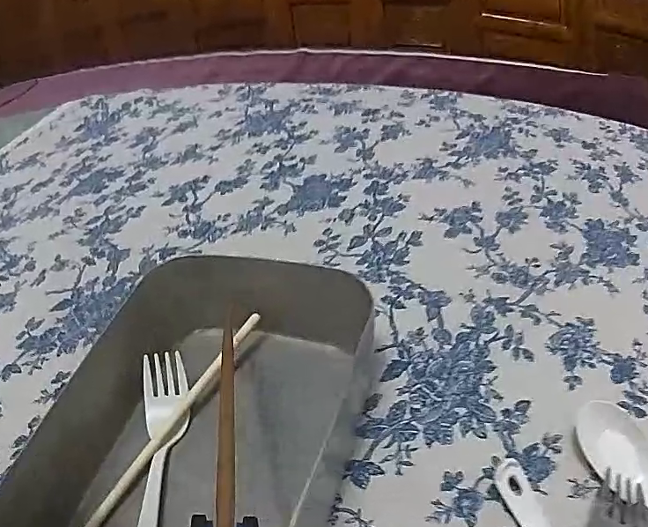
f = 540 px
Give me the depth of pixel (468, 403). Answer in millimetres.
Approximately 266 millimetres

Looking at this photo, is pixel (281, 289) or pixel (99, 424) farther from where the picture was taken?
Pixel (281, 289)

What distance is pixel (538, 515) from the camera at (millimetres)?
Approximately 209 millimetres

Determine whether pixel (302, 446) is positioned farther from the camera than pixel (395, 115). True or false?
False

i need the depth for pixel (157, 159)
Answer in millimetres.
Approximately 530 millimetres

What's the straight distance from pixel (302, 446) over to pixel (157, 159) (millimetres)?
Approximately 378 millimetres

